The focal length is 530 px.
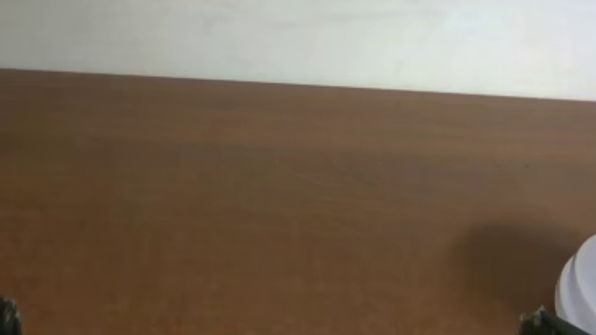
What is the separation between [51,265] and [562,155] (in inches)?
18.10

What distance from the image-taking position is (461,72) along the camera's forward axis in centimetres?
62.1

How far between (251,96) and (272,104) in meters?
0.029

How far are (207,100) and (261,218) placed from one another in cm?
21.6

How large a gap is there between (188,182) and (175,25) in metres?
0.236

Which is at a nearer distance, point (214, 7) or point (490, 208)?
point (490, 208)

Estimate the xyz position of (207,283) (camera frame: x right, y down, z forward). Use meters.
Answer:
(-0.058, 0.074, 0.339)

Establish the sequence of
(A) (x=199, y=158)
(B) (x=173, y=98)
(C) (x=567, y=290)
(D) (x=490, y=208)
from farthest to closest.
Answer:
(B) (x=173, y=98) > (A) (x=199, y=158) > (D) (x=490, y=208) > (C) (x=567, y=290)

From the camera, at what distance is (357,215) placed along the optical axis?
0.414 metres

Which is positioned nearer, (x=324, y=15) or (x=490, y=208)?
(x=490, y=208)

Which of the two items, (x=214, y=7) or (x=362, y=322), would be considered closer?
(x=362, y=322)

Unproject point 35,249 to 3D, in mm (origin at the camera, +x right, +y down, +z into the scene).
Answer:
(-178, 56, 352)

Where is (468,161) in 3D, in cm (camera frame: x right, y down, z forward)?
(15.7, -0.6, 49.6)

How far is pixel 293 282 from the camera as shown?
13.63 inches

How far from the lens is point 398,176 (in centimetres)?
46.5

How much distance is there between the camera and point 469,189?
45.5cm

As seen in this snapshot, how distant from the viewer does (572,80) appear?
62.9 centimetres

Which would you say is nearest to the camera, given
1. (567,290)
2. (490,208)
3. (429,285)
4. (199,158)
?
(567,290)

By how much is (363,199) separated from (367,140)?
0.329ft

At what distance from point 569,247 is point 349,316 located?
0.186 meters

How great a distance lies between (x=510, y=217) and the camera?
427mm

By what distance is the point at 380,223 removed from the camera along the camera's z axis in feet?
1.332

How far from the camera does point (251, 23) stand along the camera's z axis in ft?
1.928
